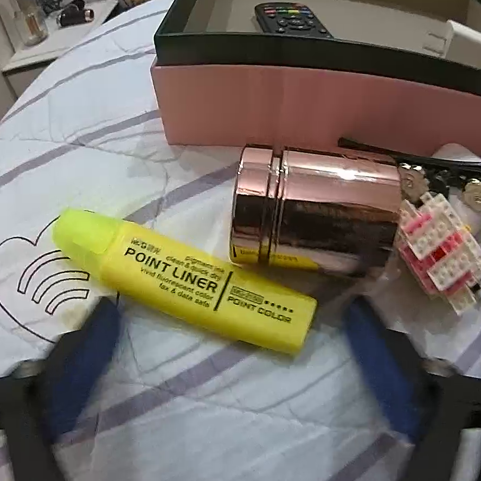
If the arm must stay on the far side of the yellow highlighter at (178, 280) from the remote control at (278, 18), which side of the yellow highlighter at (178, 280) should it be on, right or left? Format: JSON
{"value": "left"}
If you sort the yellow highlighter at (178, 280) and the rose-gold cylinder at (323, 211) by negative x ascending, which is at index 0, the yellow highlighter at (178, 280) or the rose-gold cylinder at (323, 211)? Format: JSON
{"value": "the rose-gold cylinder"}
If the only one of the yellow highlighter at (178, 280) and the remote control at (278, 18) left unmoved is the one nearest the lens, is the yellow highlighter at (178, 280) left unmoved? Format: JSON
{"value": "yes"}
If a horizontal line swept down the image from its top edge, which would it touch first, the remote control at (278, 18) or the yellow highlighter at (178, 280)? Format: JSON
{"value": "the remote control"}
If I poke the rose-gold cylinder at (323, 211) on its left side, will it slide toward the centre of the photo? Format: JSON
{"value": "no"}
